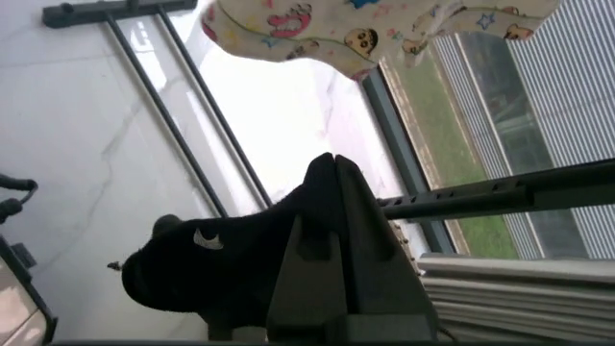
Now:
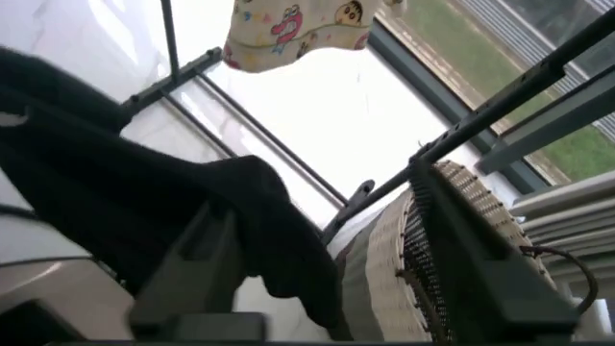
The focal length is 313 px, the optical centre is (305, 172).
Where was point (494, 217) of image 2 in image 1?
hidden
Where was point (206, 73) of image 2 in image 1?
[170, 16]
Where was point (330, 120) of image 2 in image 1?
[287, 121]
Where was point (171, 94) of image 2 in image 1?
[118, 22]
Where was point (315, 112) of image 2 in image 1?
[275, 108]
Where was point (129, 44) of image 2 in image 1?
out of view
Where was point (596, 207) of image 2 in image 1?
[484, 286]
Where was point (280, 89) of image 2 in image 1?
[247, 68]
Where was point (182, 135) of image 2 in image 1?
[115, 75]
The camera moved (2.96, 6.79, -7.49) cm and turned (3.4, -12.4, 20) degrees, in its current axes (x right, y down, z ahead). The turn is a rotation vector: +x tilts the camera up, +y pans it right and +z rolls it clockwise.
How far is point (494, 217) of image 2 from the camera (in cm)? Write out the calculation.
Match in image 1: hidden, so can't triangulate
Depth: about 69.0 cm
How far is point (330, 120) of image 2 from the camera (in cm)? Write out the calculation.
Match in image 1: (287, 121)
Lens distortion: small
Without the rotation = (287, 121) rotated by (-3.4, 12.4, -20) degrees = (340, 137)
Disparity in y = 137 - 120 = 17 px
Pixels from centre = 137 - 172 = -35 px
Depth = (focal length * move down - pixels from centre * move ahead) / disparity = (313 * 6.79 - (-35) * (-7.49)) / 17 = (2125.27 - 262.15) / 17 = 1863.12 / 17 = 109.6 cm
